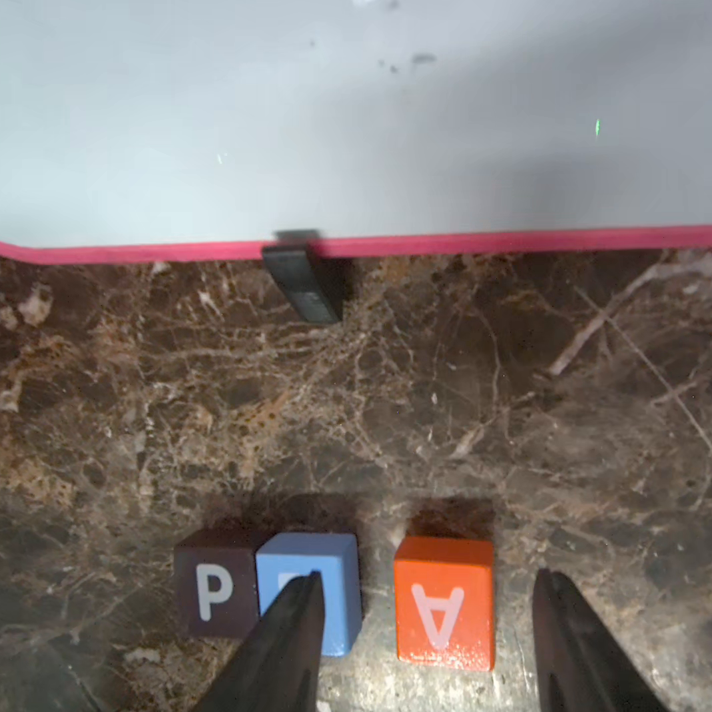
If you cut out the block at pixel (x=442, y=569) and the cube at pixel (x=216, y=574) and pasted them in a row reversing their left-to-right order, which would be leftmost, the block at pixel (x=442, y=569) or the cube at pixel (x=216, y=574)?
The block

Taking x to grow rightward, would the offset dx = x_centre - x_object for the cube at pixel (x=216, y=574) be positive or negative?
Positive

